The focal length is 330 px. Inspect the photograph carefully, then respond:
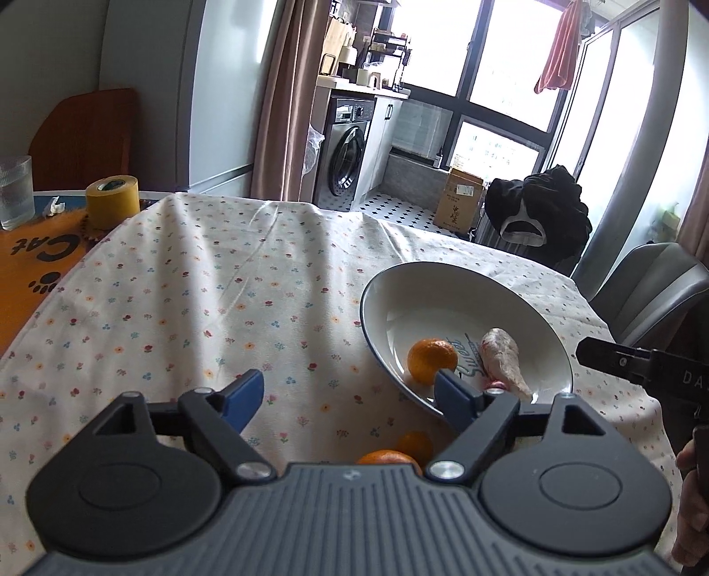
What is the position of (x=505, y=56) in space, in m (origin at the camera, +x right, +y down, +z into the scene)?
(1.237, -1.892, 1.879)

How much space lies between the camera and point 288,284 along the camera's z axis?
32.5 centimetres

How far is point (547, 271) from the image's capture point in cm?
50.6

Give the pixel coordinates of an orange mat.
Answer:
(31, 262)

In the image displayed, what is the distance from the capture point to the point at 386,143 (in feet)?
8.00

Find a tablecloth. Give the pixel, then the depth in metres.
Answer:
(200, 284), 0.281 metres

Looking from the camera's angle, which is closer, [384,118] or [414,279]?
[414,279]

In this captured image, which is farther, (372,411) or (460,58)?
(460,58)

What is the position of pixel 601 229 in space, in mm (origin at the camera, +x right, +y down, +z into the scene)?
(1008, -264, 1016)

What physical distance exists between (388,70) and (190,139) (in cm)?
215.4

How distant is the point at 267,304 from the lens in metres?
0.30

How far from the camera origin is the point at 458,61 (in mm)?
2093

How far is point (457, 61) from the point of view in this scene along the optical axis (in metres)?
2.10

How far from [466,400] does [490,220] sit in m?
1.20

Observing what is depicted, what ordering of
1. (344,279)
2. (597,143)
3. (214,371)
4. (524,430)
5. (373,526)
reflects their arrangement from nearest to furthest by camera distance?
(373,526)
(524,430)
(214,371)
(344,279)
(597,143)

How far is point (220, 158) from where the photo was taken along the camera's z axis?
920 millimetres

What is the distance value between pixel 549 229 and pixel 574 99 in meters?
1.66

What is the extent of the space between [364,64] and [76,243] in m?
2.75

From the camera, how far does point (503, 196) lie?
1.10 meters
